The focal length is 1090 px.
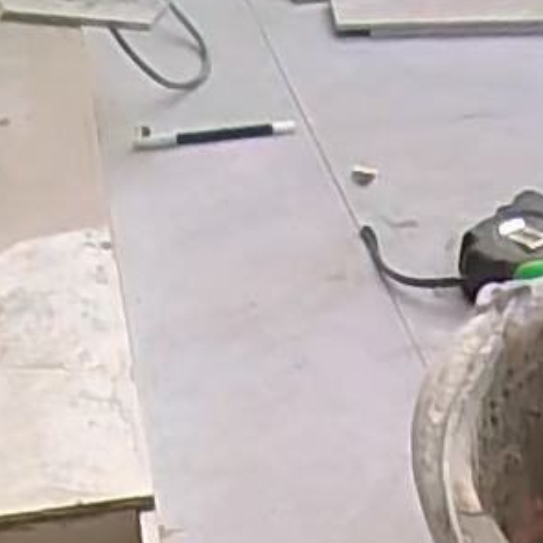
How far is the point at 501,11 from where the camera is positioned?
121.8 centimetres

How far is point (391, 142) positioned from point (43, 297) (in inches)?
17.18

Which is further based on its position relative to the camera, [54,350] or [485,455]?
[54,350]

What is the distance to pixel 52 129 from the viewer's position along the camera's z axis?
0.80 meters

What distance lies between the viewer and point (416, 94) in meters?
1.02

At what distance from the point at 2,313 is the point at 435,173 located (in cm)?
44.0

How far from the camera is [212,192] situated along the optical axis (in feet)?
2.86

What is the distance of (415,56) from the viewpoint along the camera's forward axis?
3.567 ft

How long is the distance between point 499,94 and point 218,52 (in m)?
0.27

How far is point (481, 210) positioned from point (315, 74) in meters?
0.27

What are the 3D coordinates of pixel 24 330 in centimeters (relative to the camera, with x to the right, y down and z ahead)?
(-13.3, 3.2, 58.3)

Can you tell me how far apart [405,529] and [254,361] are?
0.18m

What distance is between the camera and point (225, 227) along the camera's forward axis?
0.83 m

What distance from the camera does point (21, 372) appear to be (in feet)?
1.82

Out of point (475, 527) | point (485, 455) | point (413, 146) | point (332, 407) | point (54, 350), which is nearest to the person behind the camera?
point (475, 527)

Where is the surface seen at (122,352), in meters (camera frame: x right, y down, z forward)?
(-0.079, 0.043, 0.571)

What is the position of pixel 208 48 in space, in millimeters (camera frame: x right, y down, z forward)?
(-61, -214, 1072)

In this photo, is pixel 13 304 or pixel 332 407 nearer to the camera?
pixel 13 304

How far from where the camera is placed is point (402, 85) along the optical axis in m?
1.03

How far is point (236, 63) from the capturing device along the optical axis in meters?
1.03

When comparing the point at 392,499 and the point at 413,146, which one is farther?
the point at 413,146

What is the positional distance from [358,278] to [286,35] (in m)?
0.40

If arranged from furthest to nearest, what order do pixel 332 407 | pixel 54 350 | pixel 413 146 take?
1. pixel 413 146
2. pixel 332 407
3. pixel 54 350
